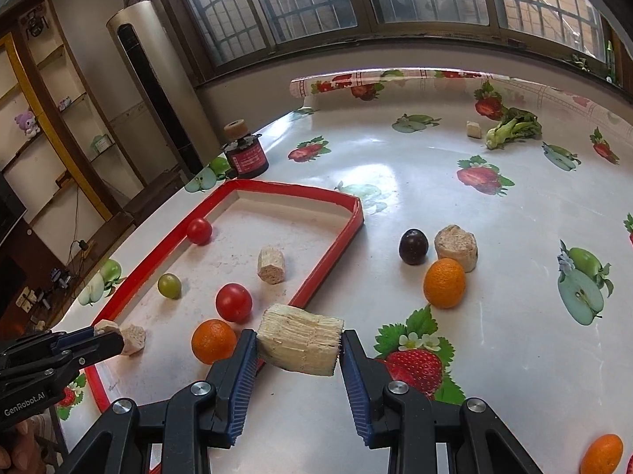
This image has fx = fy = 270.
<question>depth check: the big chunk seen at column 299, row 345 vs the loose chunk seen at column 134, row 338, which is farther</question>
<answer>loose chunk</answer>
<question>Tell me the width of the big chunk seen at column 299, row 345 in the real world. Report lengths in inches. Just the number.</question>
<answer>1.5</answer>
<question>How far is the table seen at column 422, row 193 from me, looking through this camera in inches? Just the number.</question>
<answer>10.6</answer>
